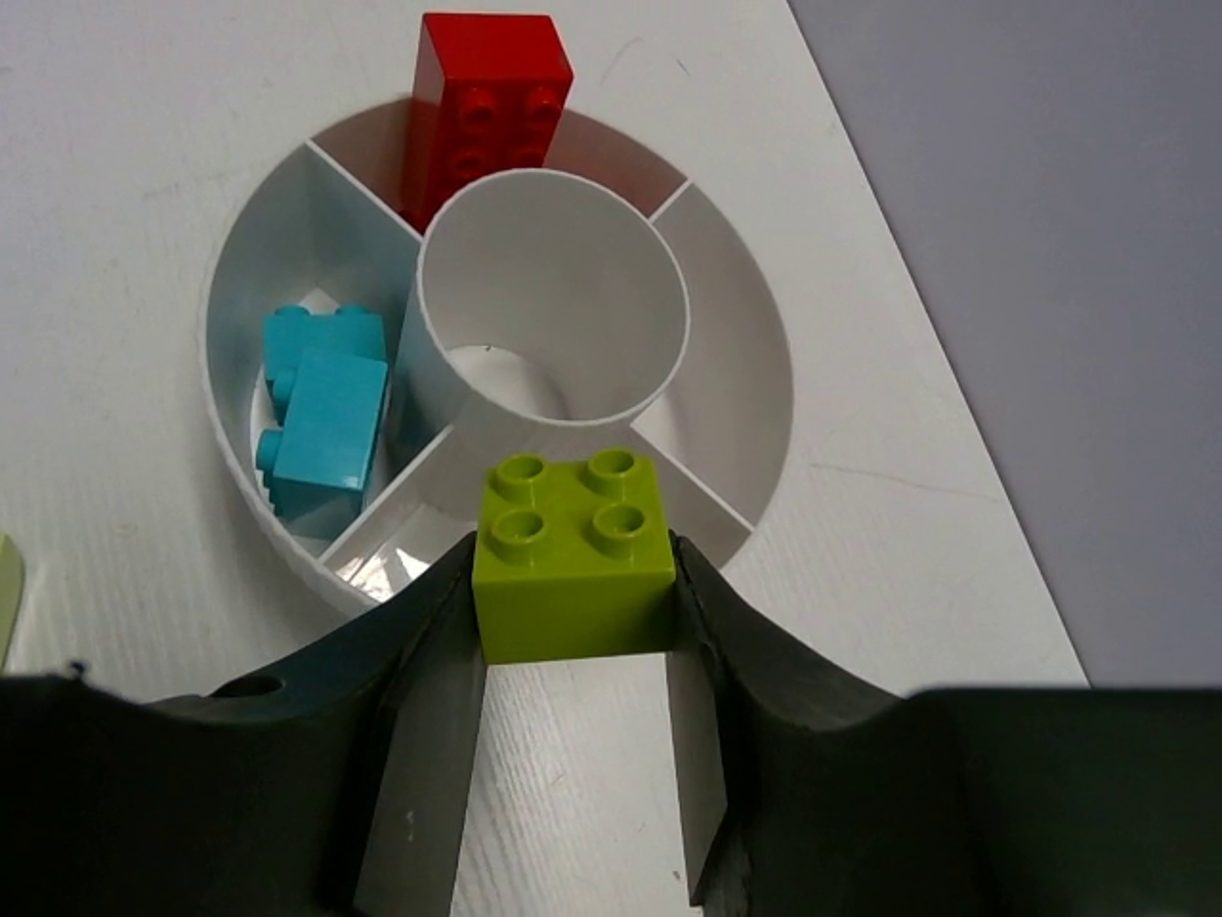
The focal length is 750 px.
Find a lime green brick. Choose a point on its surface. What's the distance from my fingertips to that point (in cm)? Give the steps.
Where the fingertips would meet: pixel (579, 553), depth ≈ 14.9 cm
Lime green brick: pixel (573, 554), depth ≈ 12.3 cm
Ahead = object depth − fingertip depth = 12.3 − 14.9 = -2.6 cm
Right of the fingertips ≈ 0.0 cm
Down from the fingertips ≈ -0.3 cm
Total distance = √(ahead² + right² + down²) = √((-2.6)² + 0.0² + (-0.3)²) = 2.6 cm
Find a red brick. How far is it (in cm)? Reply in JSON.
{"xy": [493, 107], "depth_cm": 17.0}
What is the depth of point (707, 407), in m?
0.23
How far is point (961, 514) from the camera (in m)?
0.34
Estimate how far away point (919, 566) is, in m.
0.32
